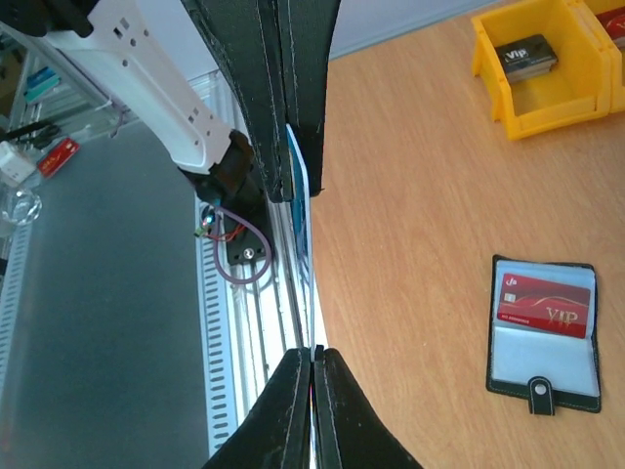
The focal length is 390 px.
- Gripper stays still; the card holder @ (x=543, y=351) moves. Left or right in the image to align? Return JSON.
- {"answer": "left"}
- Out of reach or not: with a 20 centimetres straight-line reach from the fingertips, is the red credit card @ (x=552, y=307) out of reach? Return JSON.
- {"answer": true}
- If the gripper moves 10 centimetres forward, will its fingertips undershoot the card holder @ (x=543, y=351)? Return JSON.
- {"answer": true}
